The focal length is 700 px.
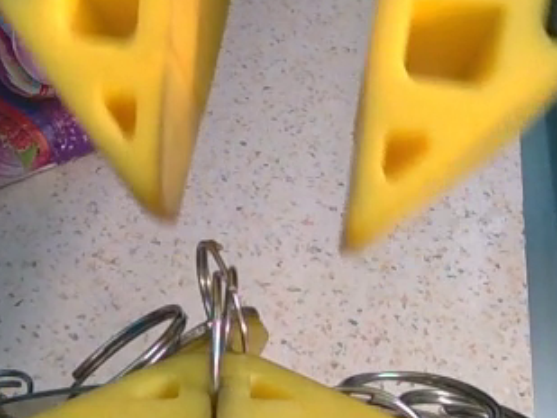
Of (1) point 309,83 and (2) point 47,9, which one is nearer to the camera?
(2) point 47,9

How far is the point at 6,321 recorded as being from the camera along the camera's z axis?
0.30m

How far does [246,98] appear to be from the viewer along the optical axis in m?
0.41

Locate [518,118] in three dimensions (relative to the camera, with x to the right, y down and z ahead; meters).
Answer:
(0.028, -0.011, 0.086)

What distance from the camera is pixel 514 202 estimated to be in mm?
387

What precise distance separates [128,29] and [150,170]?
2.1cm

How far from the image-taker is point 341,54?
44.9cm

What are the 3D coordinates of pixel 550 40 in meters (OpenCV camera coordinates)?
(0.031, -0.019, 0.082)

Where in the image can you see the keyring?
[215, 280]

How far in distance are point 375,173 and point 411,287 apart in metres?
0.26

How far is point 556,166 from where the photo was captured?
0.41 metres

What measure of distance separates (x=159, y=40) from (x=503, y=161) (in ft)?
1.15

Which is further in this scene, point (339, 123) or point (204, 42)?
point (339, 123)

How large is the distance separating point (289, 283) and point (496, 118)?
0.828ft

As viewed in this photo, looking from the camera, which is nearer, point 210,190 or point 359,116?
point 359,116

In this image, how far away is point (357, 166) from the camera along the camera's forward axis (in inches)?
3.43

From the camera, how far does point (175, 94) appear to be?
91mm

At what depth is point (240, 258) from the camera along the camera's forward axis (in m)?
0.34
